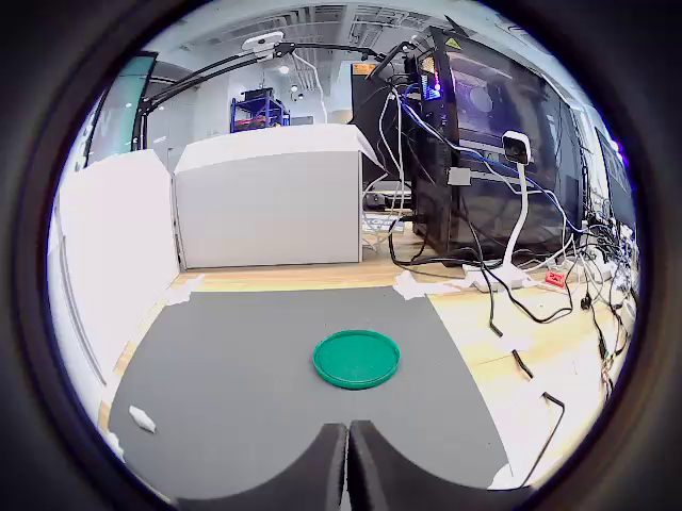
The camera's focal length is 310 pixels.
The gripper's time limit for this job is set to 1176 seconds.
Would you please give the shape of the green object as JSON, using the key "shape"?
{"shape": "round"}
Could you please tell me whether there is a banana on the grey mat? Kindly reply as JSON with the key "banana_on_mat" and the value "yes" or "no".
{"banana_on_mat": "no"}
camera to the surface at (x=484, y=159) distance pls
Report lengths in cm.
41.6
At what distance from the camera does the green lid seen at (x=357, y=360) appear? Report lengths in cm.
28.6
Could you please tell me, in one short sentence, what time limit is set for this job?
The time limit for this job is 1176 seconds.
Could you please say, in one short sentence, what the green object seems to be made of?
The green object seems to be made of plastic.
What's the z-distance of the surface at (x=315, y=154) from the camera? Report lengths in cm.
44.6
